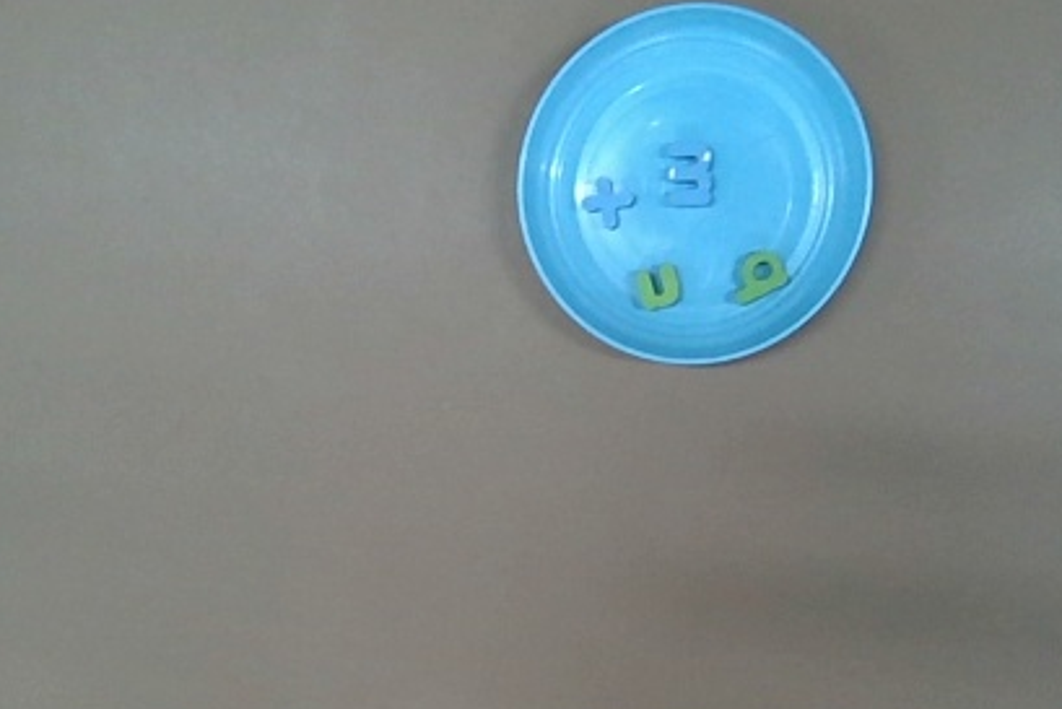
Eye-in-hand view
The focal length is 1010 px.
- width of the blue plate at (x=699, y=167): 20 centimetres
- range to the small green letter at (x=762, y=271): 59 centimetres
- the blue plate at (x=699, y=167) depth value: 58 centimetres
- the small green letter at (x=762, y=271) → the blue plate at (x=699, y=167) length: 7 centimetres
